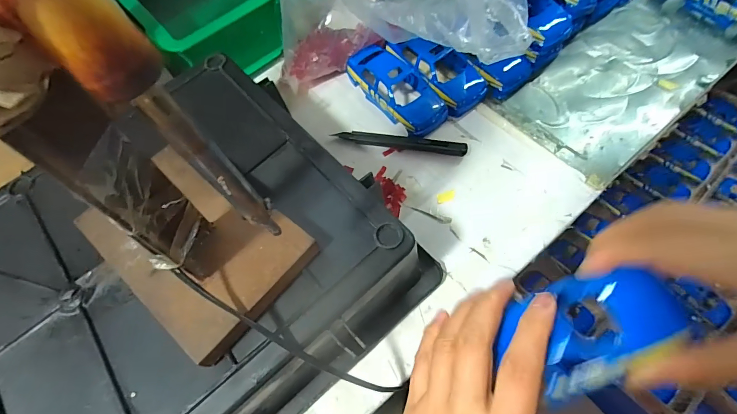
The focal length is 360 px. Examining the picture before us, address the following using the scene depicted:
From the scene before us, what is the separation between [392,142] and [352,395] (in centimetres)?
24.6

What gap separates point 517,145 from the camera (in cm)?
38.0

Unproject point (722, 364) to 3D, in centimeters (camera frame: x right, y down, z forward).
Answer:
(16.4, 7.3, 16.9)

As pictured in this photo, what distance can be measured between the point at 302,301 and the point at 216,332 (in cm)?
5.4

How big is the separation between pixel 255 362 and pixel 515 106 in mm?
359

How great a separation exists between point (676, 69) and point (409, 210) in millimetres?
339

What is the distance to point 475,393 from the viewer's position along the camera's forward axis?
0.186 meters

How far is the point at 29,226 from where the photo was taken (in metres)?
0.284

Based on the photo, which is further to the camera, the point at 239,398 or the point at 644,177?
the point at 644,177

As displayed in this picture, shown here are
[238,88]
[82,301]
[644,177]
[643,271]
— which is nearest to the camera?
[643,271]

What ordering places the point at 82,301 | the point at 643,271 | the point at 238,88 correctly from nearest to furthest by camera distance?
1. the point at 643,271
2. the point at 82,301
3. the point at 238,88

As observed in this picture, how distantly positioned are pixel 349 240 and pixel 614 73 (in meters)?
0.371

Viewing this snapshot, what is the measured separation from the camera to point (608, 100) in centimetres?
39.6

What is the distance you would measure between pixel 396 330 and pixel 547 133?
257 mm

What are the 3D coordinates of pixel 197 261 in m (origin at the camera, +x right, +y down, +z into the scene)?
(-0.113, 0.036, 0.240)

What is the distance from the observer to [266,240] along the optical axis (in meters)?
0.245

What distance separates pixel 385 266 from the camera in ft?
0.810

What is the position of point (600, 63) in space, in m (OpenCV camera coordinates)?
(0.267, -0.165, 0.420)

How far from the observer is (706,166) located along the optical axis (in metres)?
0.752

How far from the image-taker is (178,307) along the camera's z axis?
230 mm

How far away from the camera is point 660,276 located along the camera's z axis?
0.184 metres

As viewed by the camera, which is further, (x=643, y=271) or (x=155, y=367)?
(x=155, y=367)

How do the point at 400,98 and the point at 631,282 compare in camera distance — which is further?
the point at 400,98
